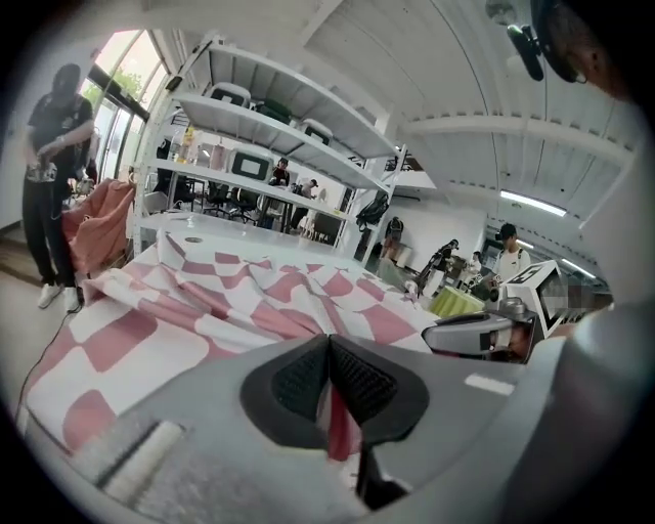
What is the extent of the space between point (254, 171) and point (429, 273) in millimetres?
4169

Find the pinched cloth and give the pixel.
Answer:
[335,408]

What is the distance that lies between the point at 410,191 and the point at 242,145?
18.046 feet

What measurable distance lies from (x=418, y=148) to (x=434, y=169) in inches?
31.19

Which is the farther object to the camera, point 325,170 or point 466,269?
point 466,269

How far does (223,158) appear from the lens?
1.042 meters

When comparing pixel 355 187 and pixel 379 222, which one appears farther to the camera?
pixel 355 187

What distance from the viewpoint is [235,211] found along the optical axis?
144.36 inches

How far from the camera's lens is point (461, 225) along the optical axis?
361.2 cm

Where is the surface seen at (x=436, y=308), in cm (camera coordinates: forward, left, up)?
(164.2, -137.6, -61.4)

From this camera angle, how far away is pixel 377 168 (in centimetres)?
186.5

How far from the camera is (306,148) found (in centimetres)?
109.8

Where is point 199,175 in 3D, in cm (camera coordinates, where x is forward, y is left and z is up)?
(69.9, 75.4, 50.0)

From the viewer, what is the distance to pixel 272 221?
326.1 cm

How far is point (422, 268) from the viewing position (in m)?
4.455

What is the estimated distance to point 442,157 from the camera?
7.504ft

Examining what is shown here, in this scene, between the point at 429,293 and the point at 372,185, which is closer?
the point at 372,185

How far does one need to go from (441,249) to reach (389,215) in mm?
2583
